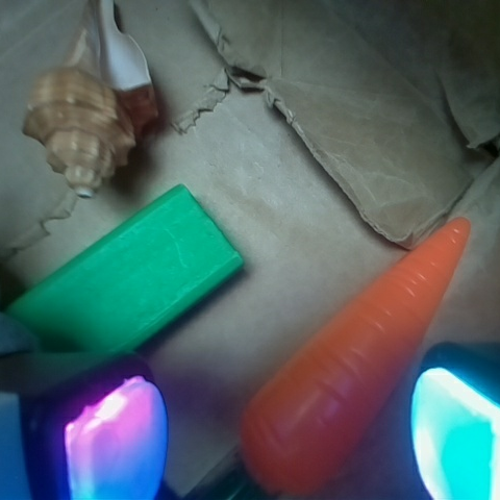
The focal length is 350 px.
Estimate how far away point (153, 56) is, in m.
0.116
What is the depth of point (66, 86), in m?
0.080
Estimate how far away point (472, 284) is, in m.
0.104
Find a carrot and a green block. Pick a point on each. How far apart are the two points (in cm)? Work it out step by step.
Carrot: at (308, 417), depth ≈ 8.2 cm
Green block: at (116, 294), depth ≈ 8.8 cm
Offset across the image ≈ 5.7 cm
Depth offset = 8.8 - 8.2 = 0.6 cm
Distance = √(offset across the image² + depth offset²) = √(5.7² + 0.6²) = 5.7 cm
